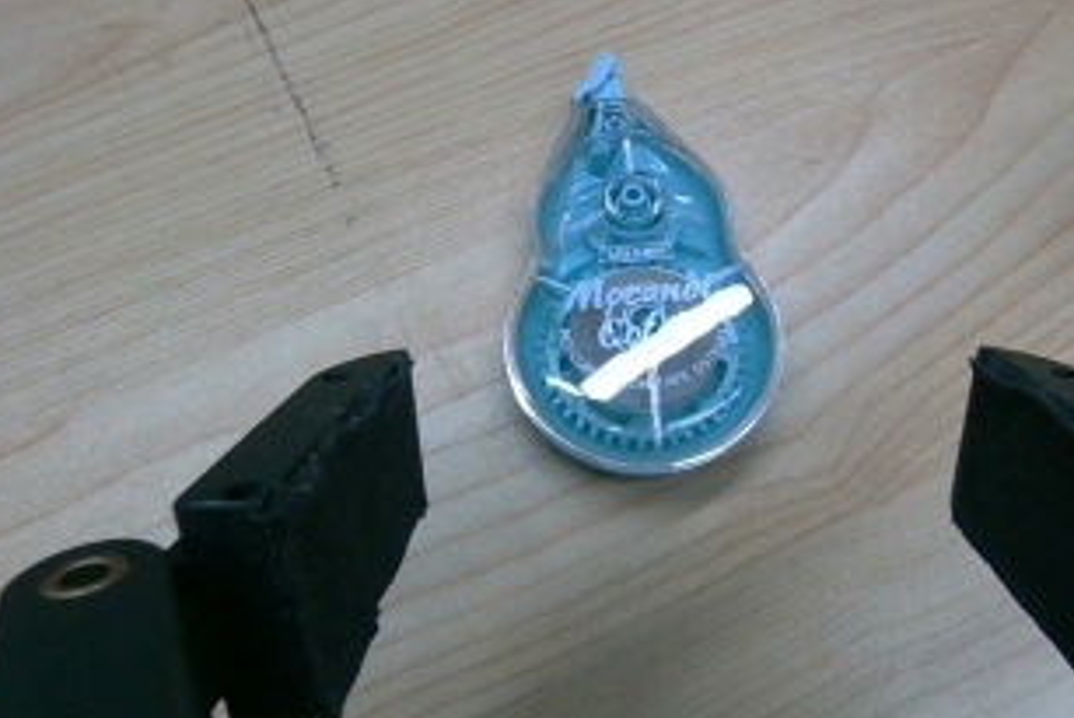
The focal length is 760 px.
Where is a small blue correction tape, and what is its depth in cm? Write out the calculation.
Position in the image: (641, 327)
Edge pixels: (538, 245), (772, 302)
Apparent span = √((772 − 538)² + (302 − 245)²) = 241 px
Actual span ≈ 4.7 cm
Distance = focal length × actual span / apparent span = 760 × 4.7 / 241 = 14.8 cm
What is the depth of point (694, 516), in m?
0.141
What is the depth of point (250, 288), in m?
0.154
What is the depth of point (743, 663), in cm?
13.2
